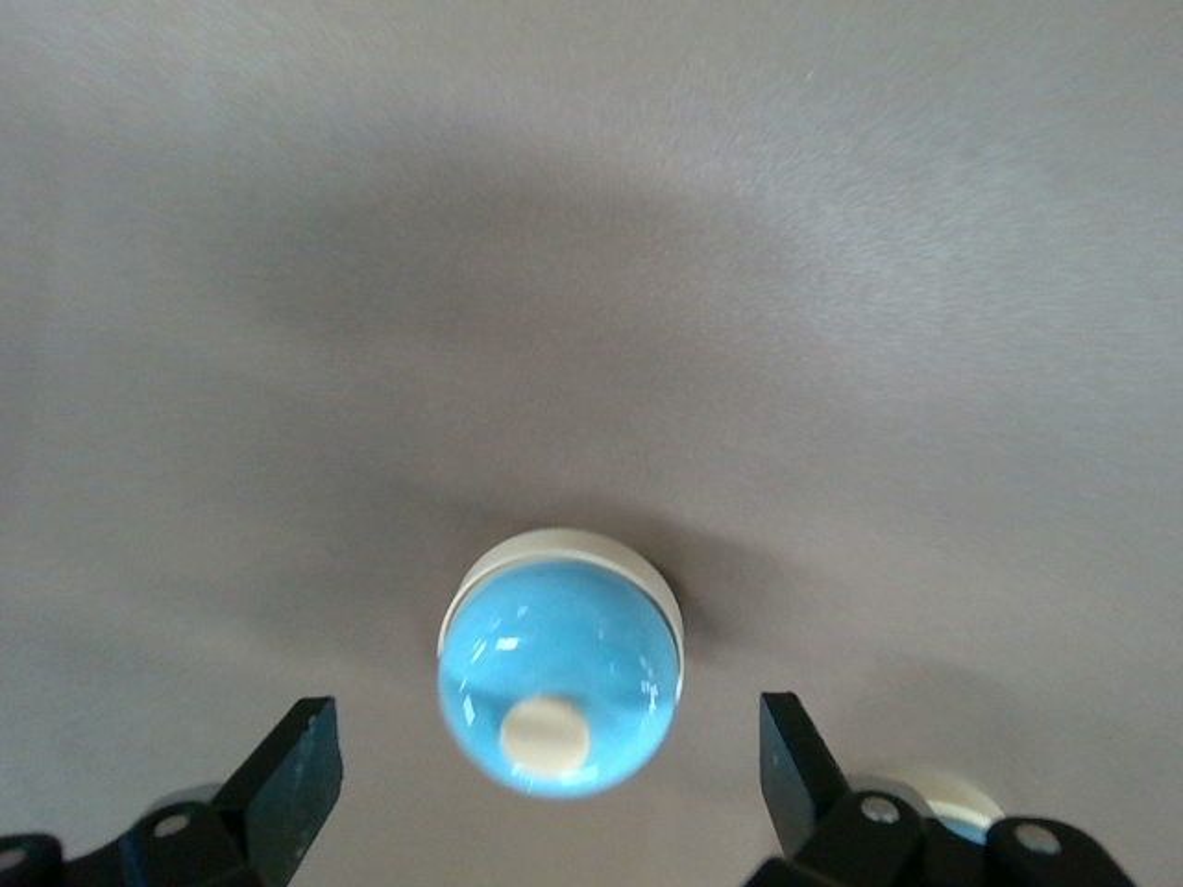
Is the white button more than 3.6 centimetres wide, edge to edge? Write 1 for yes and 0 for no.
0
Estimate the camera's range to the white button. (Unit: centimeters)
15.0 centimetres
